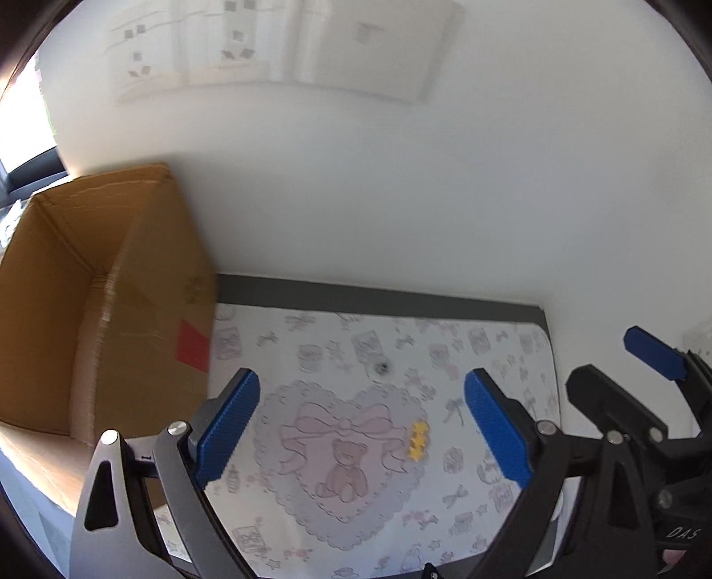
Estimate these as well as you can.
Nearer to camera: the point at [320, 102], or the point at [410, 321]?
The point at [320, 102]

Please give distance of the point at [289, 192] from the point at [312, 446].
29.3 cm

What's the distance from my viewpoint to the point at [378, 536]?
26.9 cm

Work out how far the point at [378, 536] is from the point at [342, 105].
47.2 cm

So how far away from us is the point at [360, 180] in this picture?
23.3 cm

